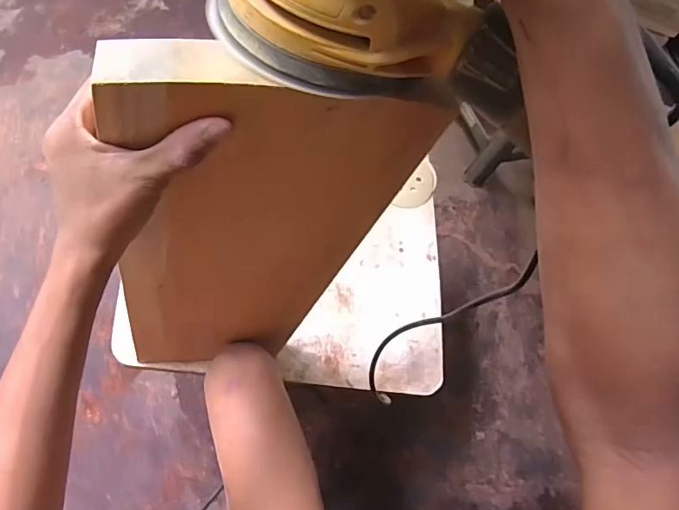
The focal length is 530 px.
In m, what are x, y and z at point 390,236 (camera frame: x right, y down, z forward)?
(0.085, -0.033, 0.895)

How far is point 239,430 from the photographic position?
56.3cm

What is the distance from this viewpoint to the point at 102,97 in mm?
240

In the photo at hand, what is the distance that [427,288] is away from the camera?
86.8 centimetres

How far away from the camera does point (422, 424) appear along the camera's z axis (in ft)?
3.82

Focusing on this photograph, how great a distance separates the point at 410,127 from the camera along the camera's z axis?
0.998 ft

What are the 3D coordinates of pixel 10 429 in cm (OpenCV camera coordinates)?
(-18.8, 9.3, 24.9)

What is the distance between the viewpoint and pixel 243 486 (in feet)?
1.78

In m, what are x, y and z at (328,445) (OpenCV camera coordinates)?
(-0.020, 0.398, 1.067)

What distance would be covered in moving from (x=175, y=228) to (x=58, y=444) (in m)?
0.18

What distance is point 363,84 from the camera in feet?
0.88

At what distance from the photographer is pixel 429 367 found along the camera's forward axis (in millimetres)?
815

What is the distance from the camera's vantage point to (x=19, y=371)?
10.32 inches
